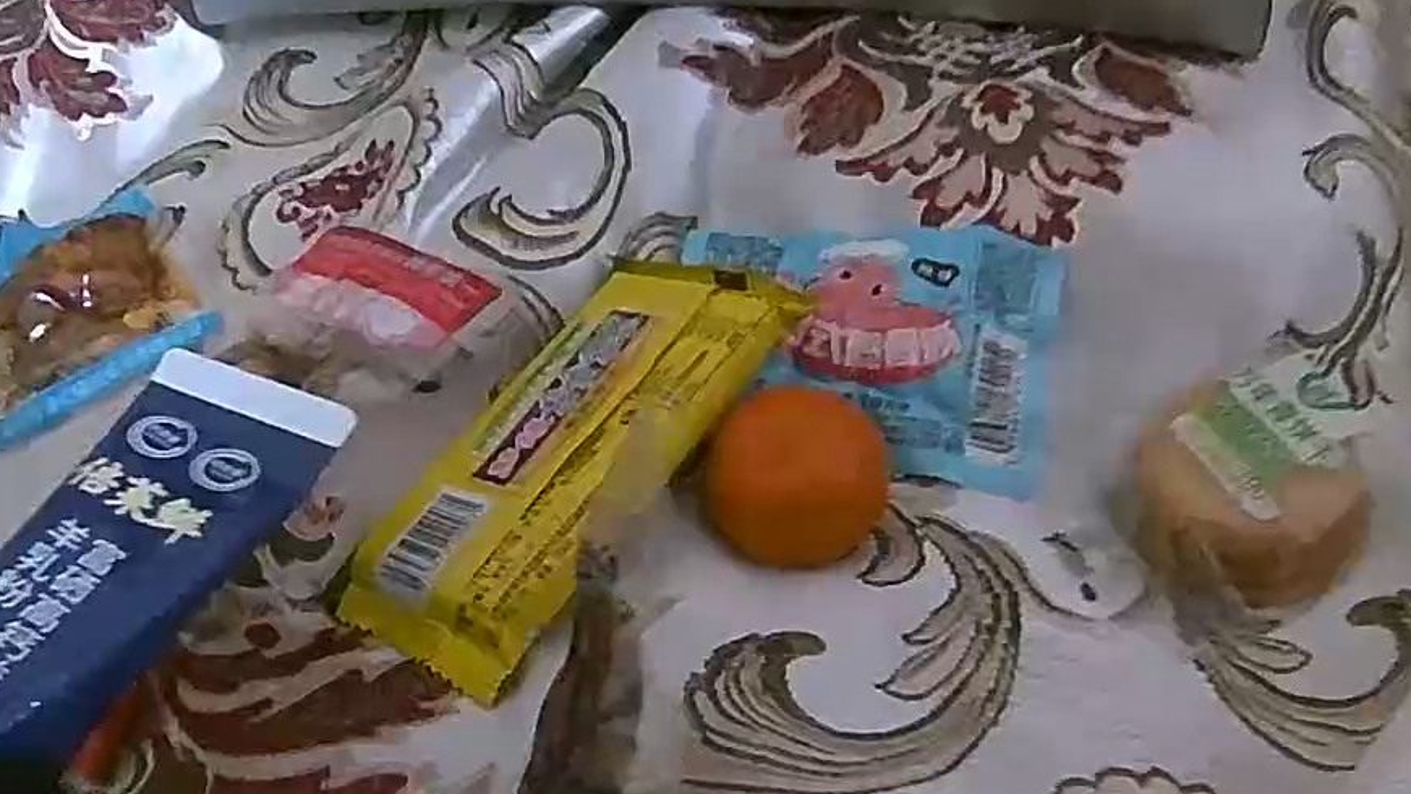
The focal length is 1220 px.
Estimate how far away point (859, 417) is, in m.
0.235
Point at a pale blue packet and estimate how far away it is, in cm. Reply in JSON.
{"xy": [933, 328], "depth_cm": 25.7}
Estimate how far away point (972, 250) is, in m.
0.262
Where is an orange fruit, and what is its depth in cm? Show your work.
Location: (799, 467)
Edges: (703, 477), (890, 477)
Size in pixels = 890 - 703 = 187 px
Actual size ~ 3.7 cm
Depth = focal length * actual size / size in pixels = 1220 * 3.7 / 187 = 24.1 cm
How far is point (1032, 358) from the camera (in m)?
0.251
